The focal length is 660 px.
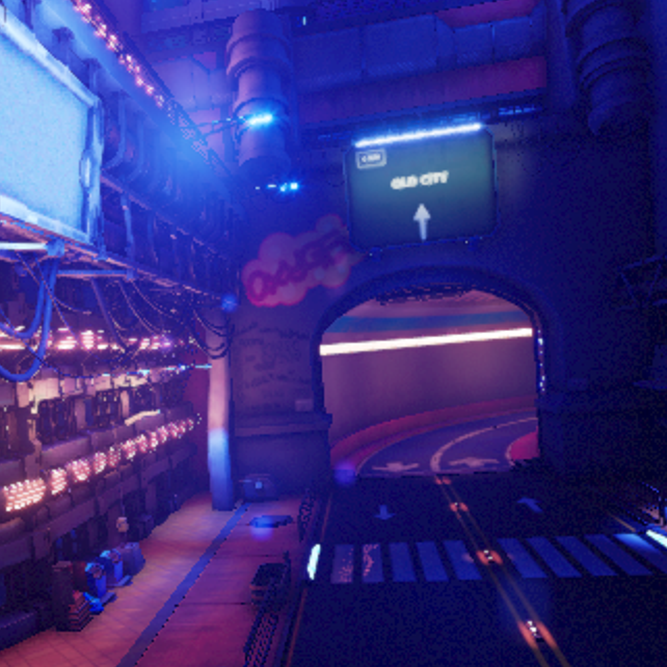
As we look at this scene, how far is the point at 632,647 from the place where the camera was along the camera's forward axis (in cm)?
1698

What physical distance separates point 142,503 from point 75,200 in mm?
20550

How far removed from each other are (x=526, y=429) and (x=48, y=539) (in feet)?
151

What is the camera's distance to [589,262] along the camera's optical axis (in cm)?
3699

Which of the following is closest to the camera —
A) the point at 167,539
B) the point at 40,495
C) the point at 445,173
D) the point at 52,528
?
the point at 40,495

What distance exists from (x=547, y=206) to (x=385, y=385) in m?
26.8

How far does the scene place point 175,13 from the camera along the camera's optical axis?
47.9 m

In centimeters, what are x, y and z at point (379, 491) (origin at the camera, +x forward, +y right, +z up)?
(3691, 232, -894)

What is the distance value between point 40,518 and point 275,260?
68.6 feet

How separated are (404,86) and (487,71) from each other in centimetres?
444

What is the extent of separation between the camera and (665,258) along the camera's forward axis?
3005 centimetres

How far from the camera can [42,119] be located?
12.0 m

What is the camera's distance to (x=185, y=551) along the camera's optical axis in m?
26.4

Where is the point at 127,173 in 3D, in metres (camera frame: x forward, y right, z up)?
(19.29, -6.11, 4.58)

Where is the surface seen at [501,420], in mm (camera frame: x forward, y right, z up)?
(65182, 15386, -8664)

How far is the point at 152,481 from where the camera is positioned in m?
32.5

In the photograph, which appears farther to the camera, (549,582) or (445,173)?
(445,173)

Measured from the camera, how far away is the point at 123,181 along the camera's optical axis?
62.7 ft

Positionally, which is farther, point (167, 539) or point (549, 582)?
point (167, 539)

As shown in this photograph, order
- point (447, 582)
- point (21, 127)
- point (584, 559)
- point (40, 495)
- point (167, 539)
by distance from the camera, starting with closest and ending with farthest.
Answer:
point (21, 127), point (40, 495), point (447, 582), point (584, 559), point (167, 539)

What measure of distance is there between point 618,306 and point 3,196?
108ft

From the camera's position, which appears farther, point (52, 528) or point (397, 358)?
point (397, 358)

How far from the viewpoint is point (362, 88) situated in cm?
3973
